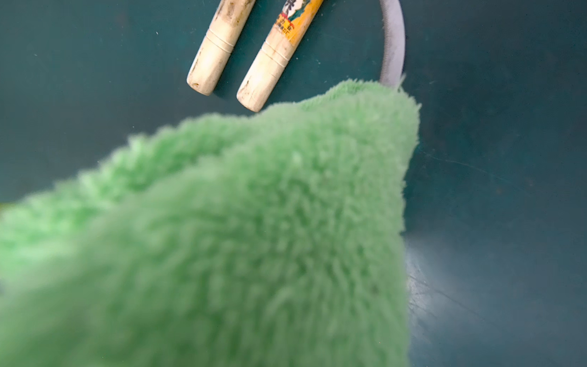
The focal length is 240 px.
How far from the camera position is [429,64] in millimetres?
171

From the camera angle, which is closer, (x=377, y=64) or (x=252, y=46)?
(x=377, y=64)

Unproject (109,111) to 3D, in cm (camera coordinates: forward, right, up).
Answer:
(33.6, -23.8, 8.7)

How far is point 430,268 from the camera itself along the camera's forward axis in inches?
7.30

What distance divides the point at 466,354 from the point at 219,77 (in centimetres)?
31.6

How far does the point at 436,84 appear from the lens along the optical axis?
170mm

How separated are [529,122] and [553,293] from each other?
0.115 m

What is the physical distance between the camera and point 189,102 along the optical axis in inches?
10.82

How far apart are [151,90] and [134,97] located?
0.032 m

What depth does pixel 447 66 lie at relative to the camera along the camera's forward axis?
166 mm

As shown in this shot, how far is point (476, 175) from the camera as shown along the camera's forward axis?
16.5cm

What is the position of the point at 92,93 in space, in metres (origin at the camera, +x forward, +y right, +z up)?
(0.347, -0.267, 0.111)

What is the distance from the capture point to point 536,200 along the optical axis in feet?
0.494

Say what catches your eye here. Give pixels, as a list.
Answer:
- fluffy green rag [249,239]

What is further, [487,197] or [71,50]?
[71,50]

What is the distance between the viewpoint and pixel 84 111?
0.360 metres

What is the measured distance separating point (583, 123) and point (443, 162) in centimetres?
8.2

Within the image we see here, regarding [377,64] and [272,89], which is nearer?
[377,64]
